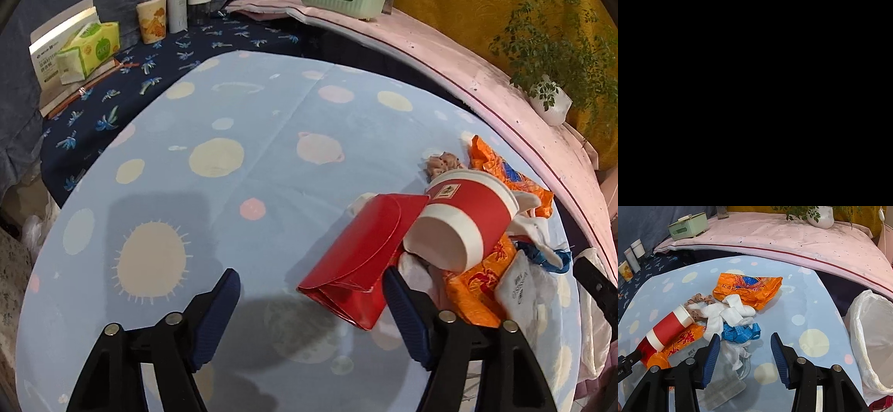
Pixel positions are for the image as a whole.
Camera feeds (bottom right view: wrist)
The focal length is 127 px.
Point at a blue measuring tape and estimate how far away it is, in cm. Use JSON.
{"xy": [742, 331], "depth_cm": 14.4}
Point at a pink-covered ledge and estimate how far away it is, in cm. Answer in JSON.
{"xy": [785, 235], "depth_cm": 39.8}
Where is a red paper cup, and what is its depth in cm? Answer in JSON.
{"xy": [669, 329], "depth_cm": 16.9}
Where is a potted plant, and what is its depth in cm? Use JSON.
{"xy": [820, 215], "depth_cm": 42.3}
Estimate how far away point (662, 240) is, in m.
0.711
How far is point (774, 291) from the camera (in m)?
0.225
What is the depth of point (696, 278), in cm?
33.7
